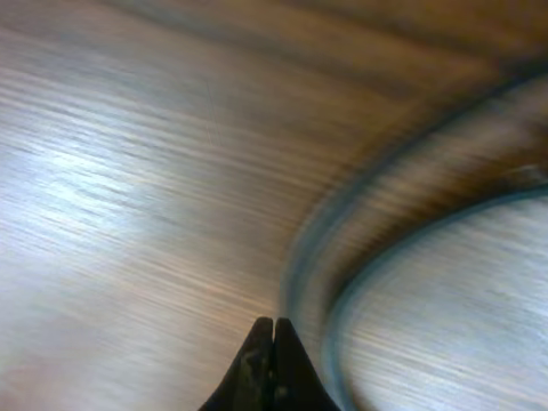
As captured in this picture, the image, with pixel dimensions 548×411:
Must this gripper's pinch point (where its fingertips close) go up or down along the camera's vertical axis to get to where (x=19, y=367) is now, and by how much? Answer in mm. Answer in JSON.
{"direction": "down", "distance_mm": 34}

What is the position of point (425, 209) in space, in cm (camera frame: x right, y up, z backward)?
(3.3, -0.1, -8.1)

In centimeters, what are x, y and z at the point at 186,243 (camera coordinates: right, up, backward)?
(-2.4, -1.1, -10.4)

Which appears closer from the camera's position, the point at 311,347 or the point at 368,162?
the point at 368,162

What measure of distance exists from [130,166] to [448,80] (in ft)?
0.252

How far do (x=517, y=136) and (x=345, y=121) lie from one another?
3.3cm

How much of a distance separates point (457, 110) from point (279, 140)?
3.7 centimetres

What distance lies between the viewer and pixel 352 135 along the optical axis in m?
0.079

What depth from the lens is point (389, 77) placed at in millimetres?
72

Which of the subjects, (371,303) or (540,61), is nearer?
(540,61)

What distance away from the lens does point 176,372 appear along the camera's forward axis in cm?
13.0

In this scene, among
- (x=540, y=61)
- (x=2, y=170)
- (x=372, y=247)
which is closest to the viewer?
(x=540, y=61)

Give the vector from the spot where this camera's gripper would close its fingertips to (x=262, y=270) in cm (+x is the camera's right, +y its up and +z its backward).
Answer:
(-0.4, 1.7, -0.5)

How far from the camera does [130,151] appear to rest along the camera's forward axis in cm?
9.5

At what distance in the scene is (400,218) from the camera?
0.084 m

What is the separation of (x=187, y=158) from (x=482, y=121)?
65 millimetres

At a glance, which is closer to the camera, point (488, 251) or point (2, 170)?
point (488, 251)

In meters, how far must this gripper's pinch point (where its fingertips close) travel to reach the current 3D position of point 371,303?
0.026

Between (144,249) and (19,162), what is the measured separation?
0.043 meters

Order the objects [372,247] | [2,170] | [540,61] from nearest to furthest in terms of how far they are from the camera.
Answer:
1. [540,61]
2. [372,247]
3. [2,170]

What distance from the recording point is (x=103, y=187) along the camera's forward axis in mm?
102

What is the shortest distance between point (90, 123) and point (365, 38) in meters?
0.069

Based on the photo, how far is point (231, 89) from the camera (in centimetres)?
8.1

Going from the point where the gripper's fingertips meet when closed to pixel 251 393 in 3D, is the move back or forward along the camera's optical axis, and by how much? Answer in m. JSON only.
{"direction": "back", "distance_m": 0.035}

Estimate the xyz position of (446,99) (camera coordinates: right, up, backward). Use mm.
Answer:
(33, 20, -71)

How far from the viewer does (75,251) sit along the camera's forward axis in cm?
11.7

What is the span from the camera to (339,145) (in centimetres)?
8.0
